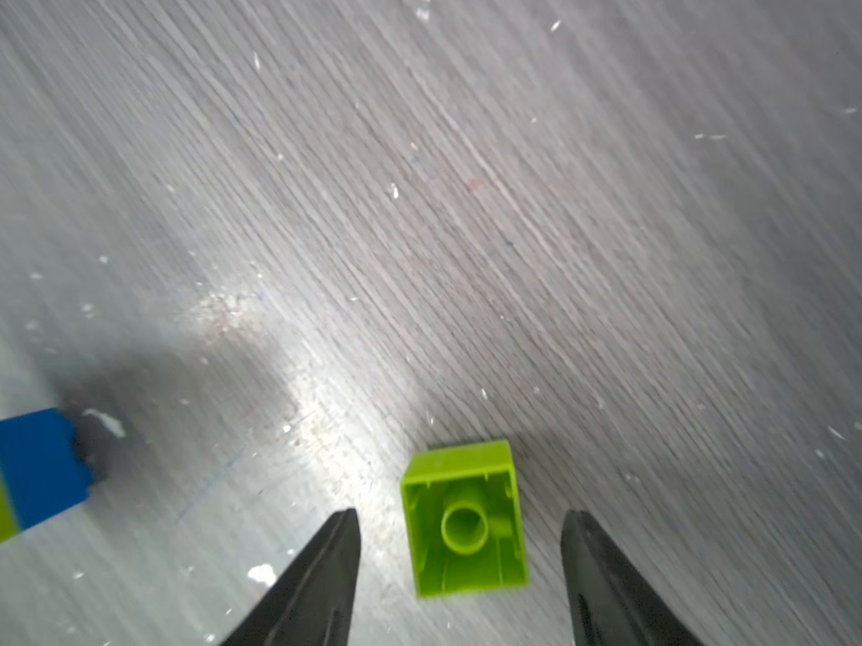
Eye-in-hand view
### For the green toy brick seen at <459, 483>, what's the left/right correction for the gripper? Use a full sentence.
To line the gripper up with the green toy brick seen at <459, 483>, it needs to move 0.3 centimetres left.

### How far in front of the tool tip does the green toy brick seen at <459, 483> sit along the gripper's axis, ignoring sideways offset? Use a full sentence.
The forward distance from the fingertips along the tool axis to the green toy brick seen at <459, 483> is 1.6 centimetres.

